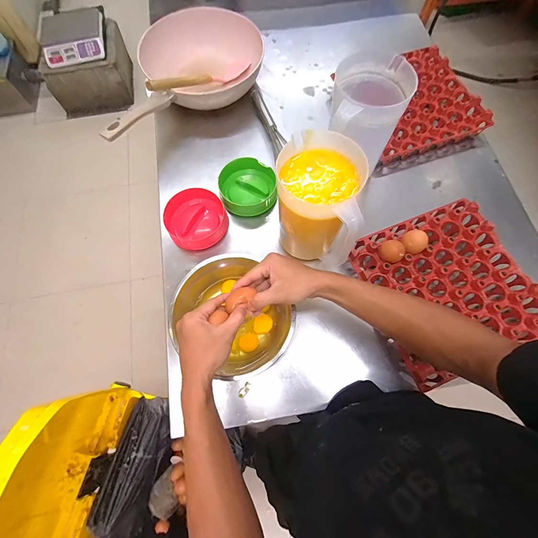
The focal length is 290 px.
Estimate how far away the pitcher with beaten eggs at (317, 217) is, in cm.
50.3
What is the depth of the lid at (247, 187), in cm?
63.4
